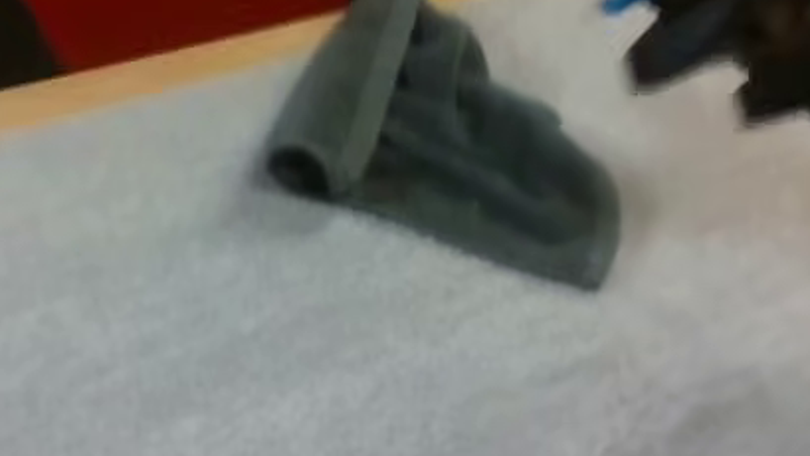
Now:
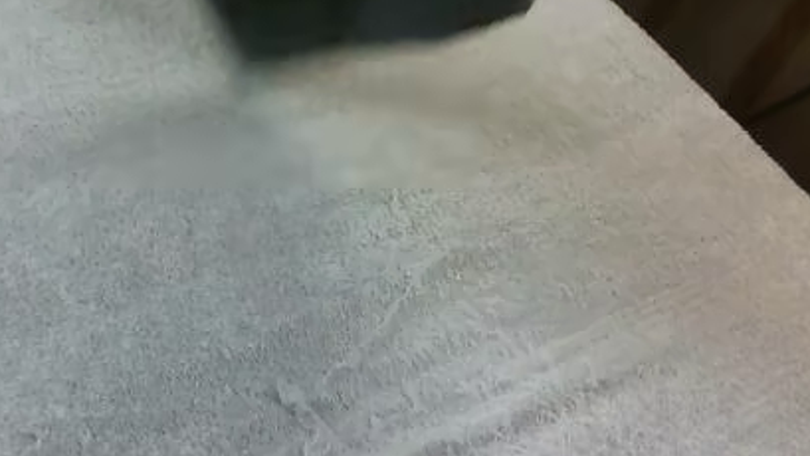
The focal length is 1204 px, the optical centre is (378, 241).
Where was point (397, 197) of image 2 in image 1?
[625, 361]
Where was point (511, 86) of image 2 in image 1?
[728, 228]
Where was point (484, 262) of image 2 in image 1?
[727, 418]
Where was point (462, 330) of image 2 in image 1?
out of view
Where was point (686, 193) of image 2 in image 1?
out of view
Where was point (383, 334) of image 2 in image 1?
out of view
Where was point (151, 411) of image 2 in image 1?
out of view
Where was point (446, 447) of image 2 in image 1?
out of view
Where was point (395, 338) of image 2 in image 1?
out of view
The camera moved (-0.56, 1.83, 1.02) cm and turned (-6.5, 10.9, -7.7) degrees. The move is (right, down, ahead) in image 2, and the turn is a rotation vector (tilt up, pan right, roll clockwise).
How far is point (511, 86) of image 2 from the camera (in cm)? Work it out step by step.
In image 1: (728, 228)
Lens distortion: small
Without the rotation = (728, 228) rotated by (6.5, -10.9, 7.7) degrees = (499, 124)
Disparity in y = 124 - 86 = 38 px
Pixels from centre = 124 - 241 = -117 px
Depth = (focal length · move down - pixels from centre · move ahead) / disparity = (1204 · 1.83 - (-117) · 1.02) / 38 = (2203.32 - (-119.34)) / 38 = 2322.66 / 38 = 61.1 cm
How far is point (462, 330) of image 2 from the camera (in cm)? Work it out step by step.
In image 1: out of view, so can't triangulate
Depth by eye ≈ 50.0 cm
